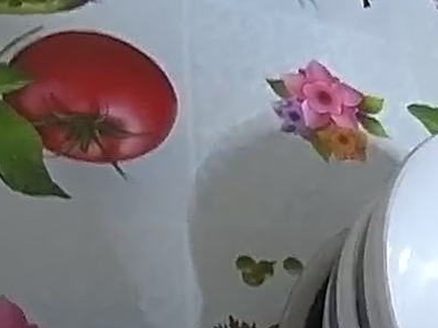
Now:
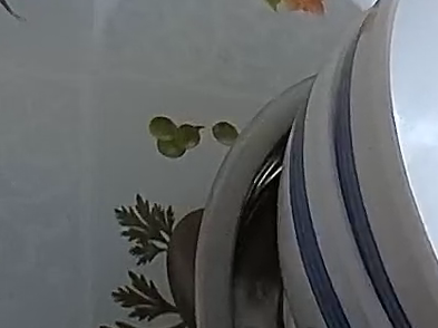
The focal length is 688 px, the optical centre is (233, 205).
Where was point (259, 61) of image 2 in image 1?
[316, 207]
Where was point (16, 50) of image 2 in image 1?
[133, 209]
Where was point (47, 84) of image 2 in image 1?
[158, 234]
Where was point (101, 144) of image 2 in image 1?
[201, 278]
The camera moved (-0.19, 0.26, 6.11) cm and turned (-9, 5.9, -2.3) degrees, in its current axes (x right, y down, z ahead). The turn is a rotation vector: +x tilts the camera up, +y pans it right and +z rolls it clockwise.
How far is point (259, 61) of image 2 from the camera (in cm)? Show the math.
In image 1: (316, 207)
Lens distortion: small
Without the rotation = (316, 207) rotated by (9, -5.9, 2.3) degrees = (247, 100)
Disparity in y = 100 - 61 = 39 px
Pixels from centre = 100 - 205 = -105 px
Depth = (focal length * move down - pixels from centre * move ahead) / disparity = (688 * 0.26 - (-105) * 6.11) / 39 = (178.88 - (-641.55)) / 39 = 820.43 / 39 = 21.0 cm
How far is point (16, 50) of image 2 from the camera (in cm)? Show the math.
In image 1: (133, 209)
Lens distortion: too large to triangulate
Estimated depth ≈ 16.8 cm
